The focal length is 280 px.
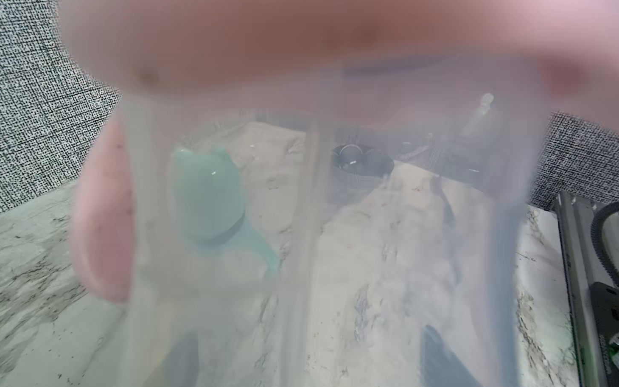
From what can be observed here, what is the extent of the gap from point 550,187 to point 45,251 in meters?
0.778

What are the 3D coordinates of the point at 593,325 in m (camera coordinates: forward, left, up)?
(0.324, -0.307, -0.133)

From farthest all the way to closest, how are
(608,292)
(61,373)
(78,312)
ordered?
1. (608,292)
2. (78,312)
3. (61,373)

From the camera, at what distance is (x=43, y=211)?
38.8 cm

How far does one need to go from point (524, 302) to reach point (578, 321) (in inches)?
2.01

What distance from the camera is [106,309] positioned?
301 mm

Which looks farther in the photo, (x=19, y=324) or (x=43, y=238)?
(x=43, y=238)

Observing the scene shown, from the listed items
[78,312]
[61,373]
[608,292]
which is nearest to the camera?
[61,373]

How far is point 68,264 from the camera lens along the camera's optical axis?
0.335 m

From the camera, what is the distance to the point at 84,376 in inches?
10.18

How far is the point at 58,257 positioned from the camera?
0.340 metres

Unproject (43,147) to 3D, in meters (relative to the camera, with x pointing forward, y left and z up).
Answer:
(0.427, 0.414, 0.067)

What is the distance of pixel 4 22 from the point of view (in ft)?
1.157

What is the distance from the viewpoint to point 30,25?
0.374 meters

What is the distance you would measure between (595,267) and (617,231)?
0.117 m

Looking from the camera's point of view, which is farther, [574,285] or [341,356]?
[574,285]

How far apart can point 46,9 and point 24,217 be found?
0.903 feet

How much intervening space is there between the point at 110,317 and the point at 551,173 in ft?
2.234

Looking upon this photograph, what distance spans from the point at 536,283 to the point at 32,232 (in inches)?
25.52

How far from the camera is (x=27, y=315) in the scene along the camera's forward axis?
0.290m

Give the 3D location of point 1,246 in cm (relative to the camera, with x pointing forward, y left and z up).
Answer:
(34.5, 38.1, -6.0)

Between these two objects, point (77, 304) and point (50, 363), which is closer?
point (50, 363)

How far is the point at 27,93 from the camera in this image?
395mm
